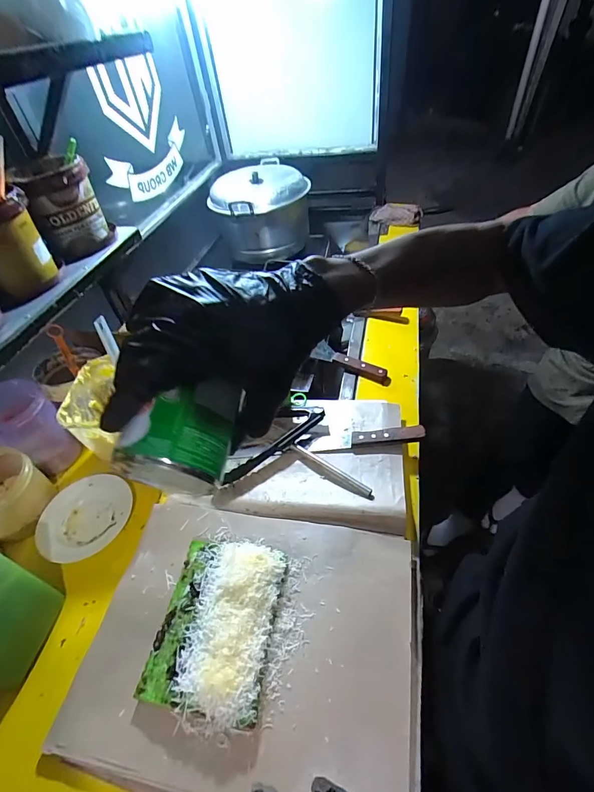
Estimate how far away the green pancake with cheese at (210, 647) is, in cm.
46.6
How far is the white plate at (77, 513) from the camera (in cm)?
61.8
